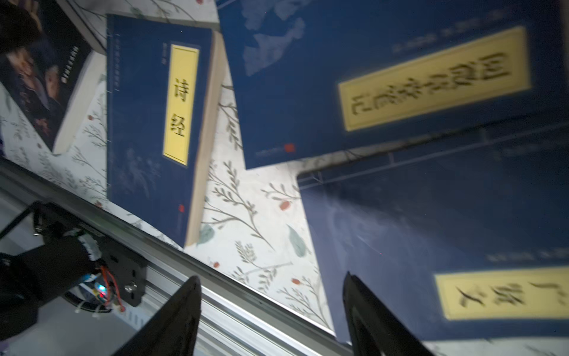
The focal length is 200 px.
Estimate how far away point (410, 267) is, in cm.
14.3
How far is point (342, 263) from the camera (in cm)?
15.7
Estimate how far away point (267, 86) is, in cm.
14.8
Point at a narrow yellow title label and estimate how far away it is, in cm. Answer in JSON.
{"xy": [184, 56], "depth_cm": 16.4}
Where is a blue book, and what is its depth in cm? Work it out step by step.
Position in the image: (164, 60)
Edge pixels: (140, 218), (169, 23)
Size in the image = sqrt((169 - 140)^2 + (218 - 23)^2) = 197 px
True size ≈ 18.0 cm
Depth = focal length * true size / size in the image = 200 * 18.0 / 197 = 18.3 cm
